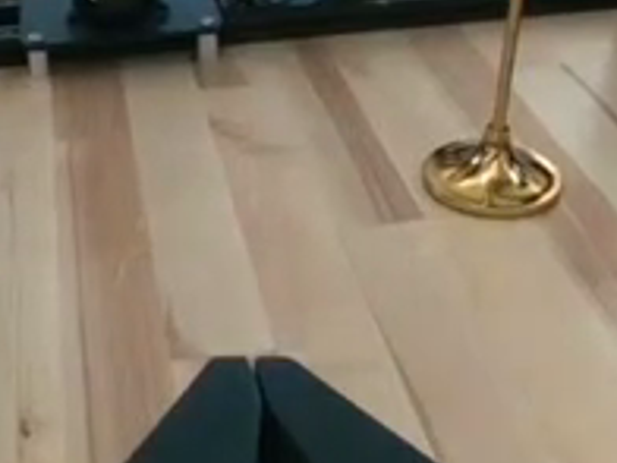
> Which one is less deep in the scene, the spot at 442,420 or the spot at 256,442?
The spot at 256,442.
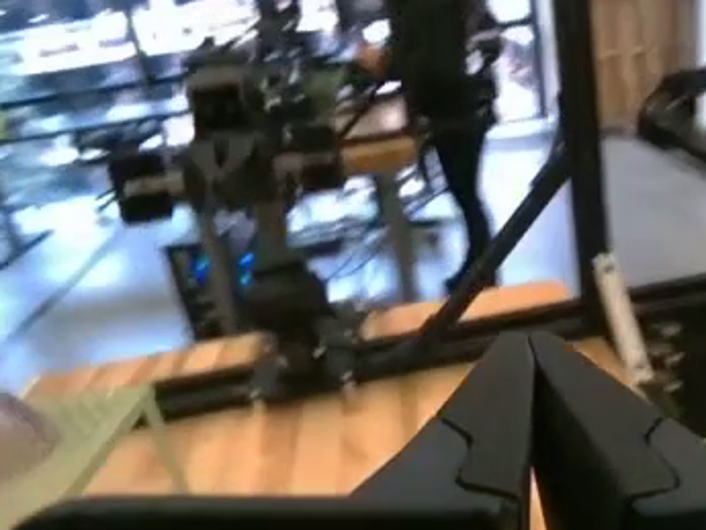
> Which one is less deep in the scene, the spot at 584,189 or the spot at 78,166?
The spot at 584,189.
